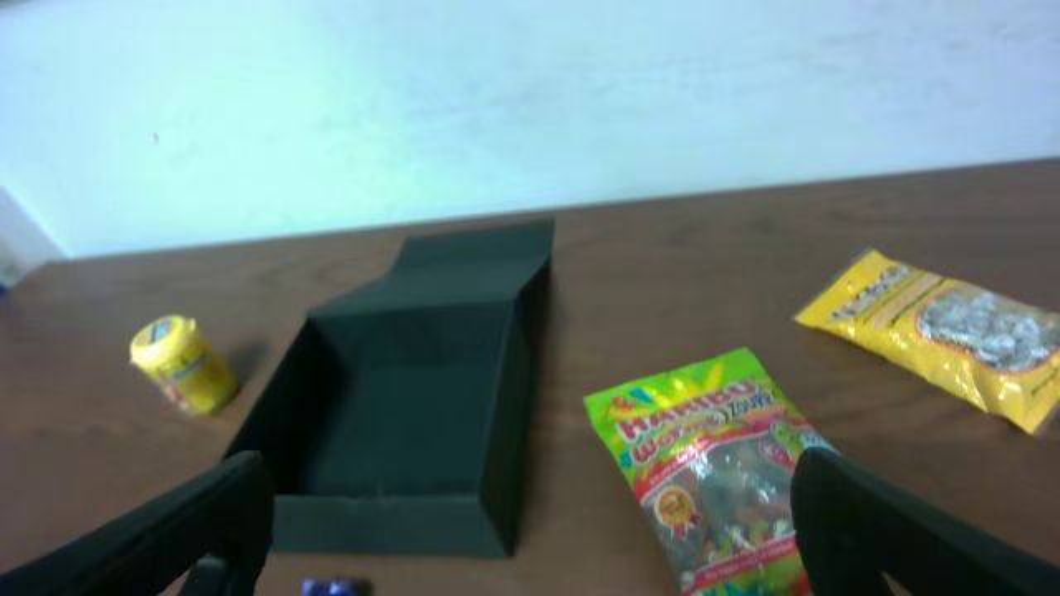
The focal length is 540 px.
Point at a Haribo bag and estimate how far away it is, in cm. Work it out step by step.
Pixel: (701, 427)
Opposite edges: (650, 521), (815, 432)
Size in the image = sqrt((815 - 650)^2 + (521 - 432)^2) = 187 px
Physical size ≈ 12.4 cm
Depth = focal length * physical size / size in the image = 540 * 12.4 / 187 = 35.8 cm
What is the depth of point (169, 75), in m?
0.68
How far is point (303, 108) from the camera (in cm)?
67.7
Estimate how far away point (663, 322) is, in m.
0.49
